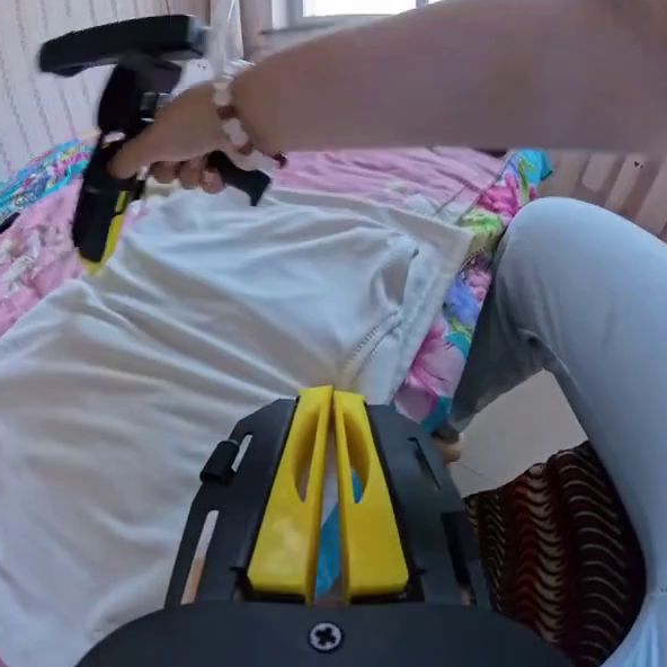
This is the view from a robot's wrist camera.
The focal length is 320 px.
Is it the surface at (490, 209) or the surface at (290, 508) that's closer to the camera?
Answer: surface at (290, 508)
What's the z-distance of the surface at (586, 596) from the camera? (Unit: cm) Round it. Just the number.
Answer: 19
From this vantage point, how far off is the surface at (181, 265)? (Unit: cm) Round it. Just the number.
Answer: 35
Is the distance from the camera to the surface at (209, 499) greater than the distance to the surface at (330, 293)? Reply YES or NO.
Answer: NO
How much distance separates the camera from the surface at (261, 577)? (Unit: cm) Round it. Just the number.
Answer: 5
